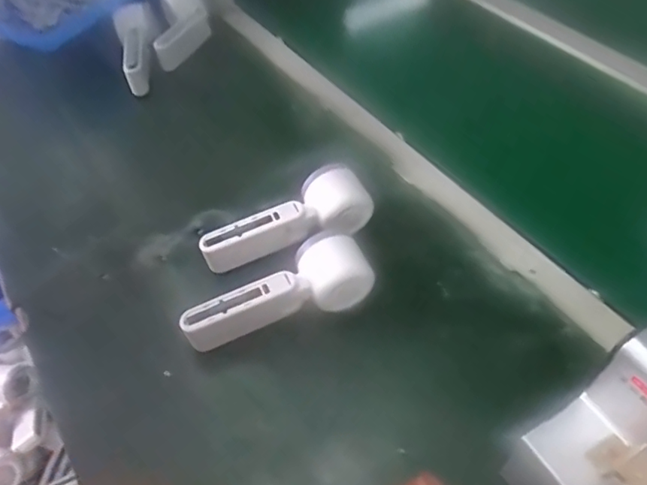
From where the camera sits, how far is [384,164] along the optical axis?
591mm

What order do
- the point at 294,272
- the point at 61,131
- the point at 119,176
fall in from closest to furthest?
1. the point at 294,272
2. the point at 61,131
3. the point at 119,176

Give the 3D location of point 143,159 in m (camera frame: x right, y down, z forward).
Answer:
(-0.278, -0.128, 0.843)

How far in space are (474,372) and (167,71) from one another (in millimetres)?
518

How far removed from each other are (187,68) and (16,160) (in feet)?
0.91

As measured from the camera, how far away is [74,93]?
593mm

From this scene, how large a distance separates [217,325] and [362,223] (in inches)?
6.83

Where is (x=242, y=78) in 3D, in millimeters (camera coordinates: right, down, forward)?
(-128, -259, 861)

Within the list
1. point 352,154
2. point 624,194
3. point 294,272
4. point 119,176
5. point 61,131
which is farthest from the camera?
point 624,194

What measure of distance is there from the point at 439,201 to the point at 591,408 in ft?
0.85

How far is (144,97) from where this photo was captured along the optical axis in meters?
0.71

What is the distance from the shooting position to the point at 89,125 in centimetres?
68.1

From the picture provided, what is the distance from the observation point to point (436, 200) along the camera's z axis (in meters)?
0.55

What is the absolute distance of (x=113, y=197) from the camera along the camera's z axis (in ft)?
3.08

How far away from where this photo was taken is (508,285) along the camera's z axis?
492 mm

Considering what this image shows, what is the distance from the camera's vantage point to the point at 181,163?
0.91m

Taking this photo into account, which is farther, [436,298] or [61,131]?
[61,131]

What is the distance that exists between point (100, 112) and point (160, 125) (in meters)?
0.13

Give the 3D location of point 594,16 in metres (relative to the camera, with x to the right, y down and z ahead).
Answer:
(0.633, -0.529, 1.277)

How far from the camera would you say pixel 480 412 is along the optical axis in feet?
1.42

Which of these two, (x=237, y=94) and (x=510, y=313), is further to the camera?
(x=237, y=94)

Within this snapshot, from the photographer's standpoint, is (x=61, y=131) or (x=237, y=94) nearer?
(x=61, y=131)

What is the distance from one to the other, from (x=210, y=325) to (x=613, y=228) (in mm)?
1300
